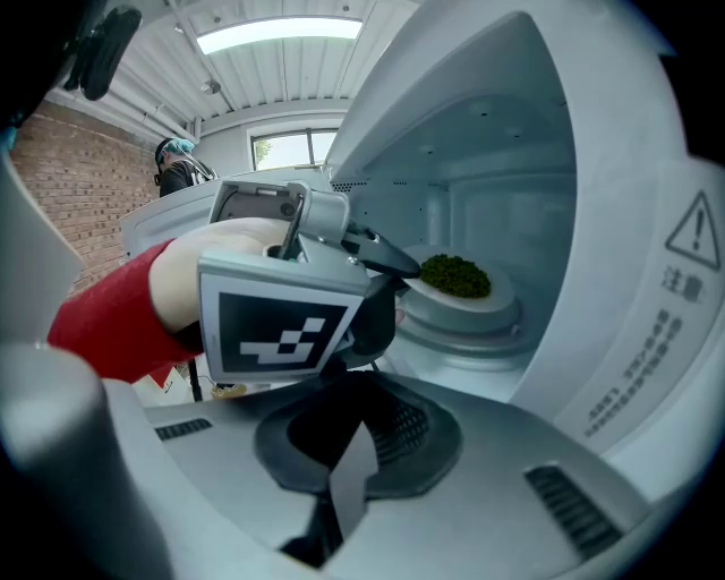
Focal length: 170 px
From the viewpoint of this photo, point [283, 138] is 68 inches away.
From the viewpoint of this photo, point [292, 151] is 71 inches away.
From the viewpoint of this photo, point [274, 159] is 70 inches away.
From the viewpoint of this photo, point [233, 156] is 59 inches away.
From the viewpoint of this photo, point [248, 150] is 61 inches away.
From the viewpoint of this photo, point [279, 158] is 71 inches away.
